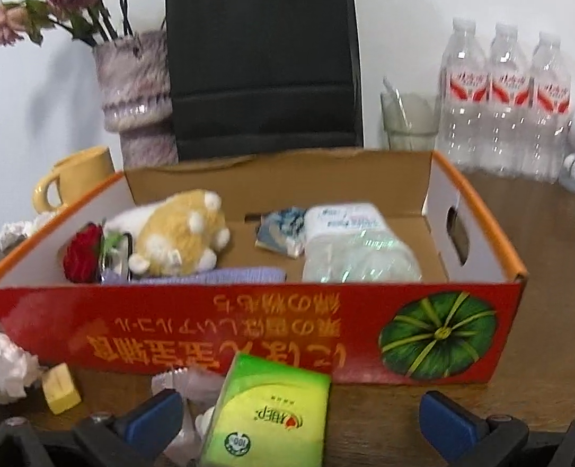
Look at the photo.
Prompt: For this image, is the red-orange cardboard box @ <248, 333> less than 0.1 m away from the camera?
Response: No.

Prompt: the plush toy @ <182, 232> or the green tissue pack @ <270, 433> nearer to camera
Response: green tissue pack

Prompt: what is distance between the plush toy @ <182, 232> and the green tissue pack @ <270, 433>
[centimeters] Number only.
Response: 17.0

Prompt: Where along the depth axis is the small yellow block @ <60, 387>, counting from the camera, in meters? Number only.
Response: 0.205

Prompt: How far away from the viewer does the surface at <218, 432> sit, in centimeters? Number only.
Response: 15.0

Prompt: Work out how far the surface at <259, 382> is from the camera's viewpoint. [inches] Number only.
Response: 7.0

